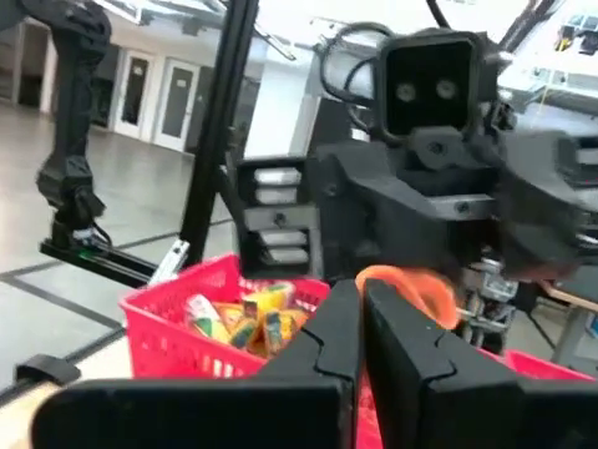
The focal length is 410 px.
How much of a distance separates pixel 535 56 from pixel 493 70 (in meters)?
4.471

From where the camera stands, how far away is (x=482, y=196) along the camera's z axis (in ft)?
0.578

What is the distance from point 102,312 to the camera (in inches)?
85.16

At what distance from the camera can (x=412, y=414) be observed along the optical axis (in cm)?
6.3

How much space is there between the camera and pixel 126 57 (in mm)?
5087

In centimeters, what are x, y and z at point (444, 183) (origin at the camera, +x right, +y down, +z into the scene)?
(6.7, -1.9, 18.1)

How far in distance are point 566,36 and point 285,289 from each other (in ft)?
14.645

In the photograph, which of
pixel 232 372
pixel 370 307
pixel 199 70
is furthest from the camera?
pixel 199 70

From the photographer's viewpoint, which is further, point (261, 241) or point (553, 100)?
point (553, 100)

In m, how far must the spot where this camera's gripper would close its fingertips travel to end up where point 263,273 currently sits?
0.095

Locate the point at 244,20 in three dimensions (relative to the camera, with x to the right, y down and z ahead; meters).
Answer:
(-0.076, -0.287, 0.567)

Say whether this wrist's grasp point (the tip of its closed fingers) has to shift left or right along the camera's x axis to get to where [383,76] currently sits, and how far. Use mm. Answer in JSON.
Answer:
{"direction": "right", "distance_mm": 24}

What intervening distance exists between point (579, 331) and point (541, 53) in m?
2.809

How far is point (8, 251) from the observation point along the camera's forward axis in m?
2.518

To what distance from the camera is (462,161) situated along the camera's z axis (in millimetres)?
180

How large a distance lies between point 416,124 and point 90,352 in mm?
481

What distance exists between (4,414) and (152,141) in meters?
5.168

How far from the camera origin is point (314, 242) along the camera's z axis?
0.189 meters

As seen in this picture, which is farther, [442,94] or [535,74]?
[535,74]

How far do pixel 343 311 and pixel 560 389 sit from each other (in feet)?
0.167

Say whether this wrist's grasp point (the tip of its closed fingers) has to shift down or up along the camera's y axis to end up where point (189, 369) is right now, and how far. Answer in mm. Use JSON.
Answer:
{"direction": "down", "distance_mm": 67}

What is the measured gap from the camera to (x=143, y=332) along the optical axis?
244 mm

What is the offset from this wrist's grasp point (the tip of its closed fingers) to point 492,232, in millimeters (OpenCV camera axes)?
(71, -15, 67)

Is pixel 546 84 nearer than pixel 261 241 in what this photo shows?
No

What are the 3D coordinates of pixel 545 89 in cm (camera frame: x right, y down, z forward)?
(249.7, -137.2, 390.9)

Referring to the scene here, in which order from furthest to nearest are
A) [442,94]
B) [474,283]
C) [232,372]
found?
1. [474,283]
2. [232,372]
3. [442,94]

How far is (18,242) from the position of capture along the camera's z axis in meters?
2.656
